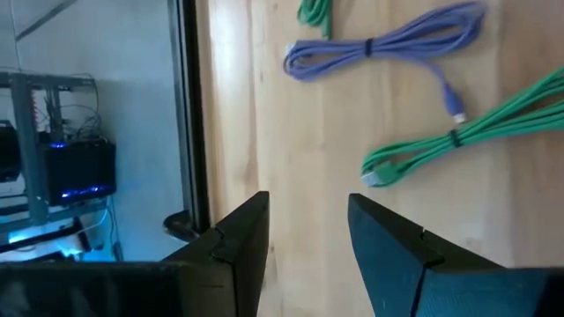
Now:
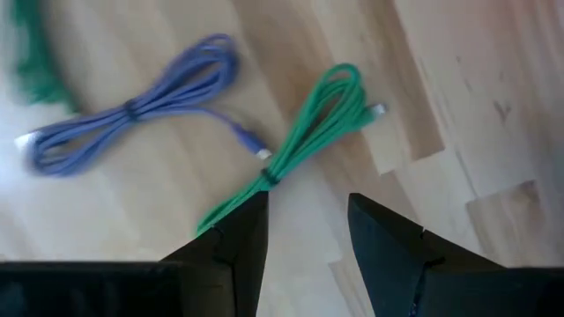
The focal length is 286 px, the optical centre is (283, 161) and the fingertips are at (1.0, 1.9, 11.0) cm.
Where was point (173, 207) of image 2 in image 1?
[360, 130]
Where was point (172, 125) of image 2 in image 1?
[393, 67]
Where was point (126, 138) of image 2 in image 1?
[353, 67]
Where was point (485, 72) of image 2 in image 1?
out of view
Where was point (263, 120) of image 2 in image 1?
[475, 88]
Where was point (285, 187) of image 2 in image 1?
[464, 153]
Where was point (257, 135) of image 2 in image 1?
[463, 99]
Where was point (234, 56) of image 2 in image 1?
[479, 26]
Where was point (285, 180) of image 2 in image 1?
[468, 147]
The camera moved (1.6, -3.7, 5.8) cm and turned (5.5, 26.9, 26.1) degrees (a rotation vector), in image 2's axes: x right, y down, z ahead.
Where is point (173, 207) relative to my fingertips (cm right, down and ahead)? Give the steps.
In image 1: (360, 130)
Lens distortion: small
With the camera's turn undone = (360, 130) rotated by (-5.5, -26.9, -26.1) degrees = (212, 157)
Parallax in y = 157 - 207 = -50 px
Pixels from centre = 157 - 161 = -4 px
Depth = (focal length · move down - pixels from centre · move ahead) / parallax = (286 · (-3.7) - (-4) · 5.8) / (-50) = (-1058.2 - (-23.2)) / (-50) = -1035 / (-50) = 20.7 cm
Right of the camera = (x - centre x) · depth / focal length = (173 - 283) · 20.7 / 286 = -8.0 cm
Down from the camera = (y - centre y) · depth / focal length = (207 - 161) · 20.7 / 286 = 3.3 cm
Offset = (right, down, depth) - fingertips = (-8.0, 3.3, 20.7) - (1.0, 1.9, 11.0) = (-9.0, 1.4, 9.7) cm
Would the fingertips close on that exact spot? no
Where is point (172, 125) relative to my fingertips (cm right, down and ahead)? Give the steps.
In image 1: (393, 67)
Lens distortion: small
With the camera's turn undone = (393, 67) rotated by (-5.5, -26.9, -26.1) degrees = (214, 92)
Parallax in x = 214 - 172 = 42 px
Pixels from centre = 214 - 283 = -69 px
Depth = (focal length · move right - pixels from centre · move ahead) / parallax = (286 · 1.6 - (-69) · 5.8) / 42 = (457.6 - (-400.2)) / 42 = 857.8 / 42 = 20.4 cm
Right of the camera = (x - centre x) · depth / focal length = (172 - 283) · 20.4 / 286 = -7.9 cm
Down from the camera = (y - centre y) · depth / focal length = (125 - 161) · 20.4 / 286 = -2.6 cm
Offset = (right, down, depth) - fingertips = (-7.9, -2.6, 20.4) - (1.0, 1.9, 11.0) = (-8.9, -4.5, 9.4) cm
Would the fingertips close on that exact spot? no
